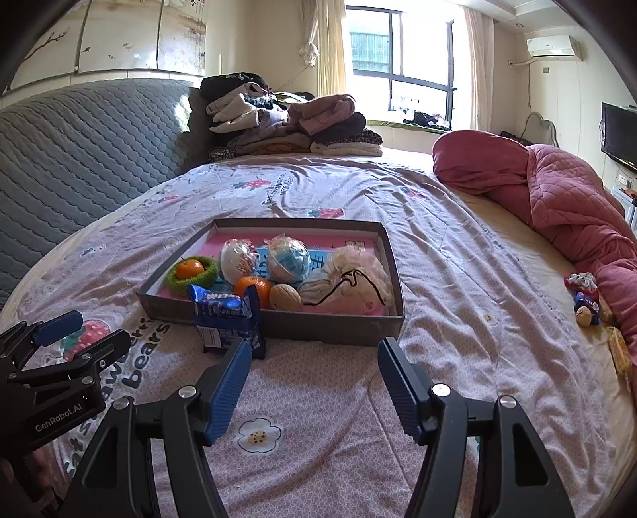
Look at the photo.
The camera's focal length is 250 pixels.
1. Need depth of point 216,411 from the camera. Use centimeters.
Approximately 7.0 centimeters.
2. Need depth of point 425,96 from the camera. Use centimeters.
Approximately 244.5 centimeters.
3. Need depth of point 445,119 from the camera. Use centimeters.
Approximately 252.9 centimeters.
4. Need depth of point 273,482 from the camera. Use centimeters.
Approximately 12.2 centimeters.
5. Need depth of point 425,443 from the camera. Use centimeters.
Approximately 6.0 centimeters.
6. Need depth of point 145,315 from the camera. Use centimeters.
Approximately 25.4 centimeters.
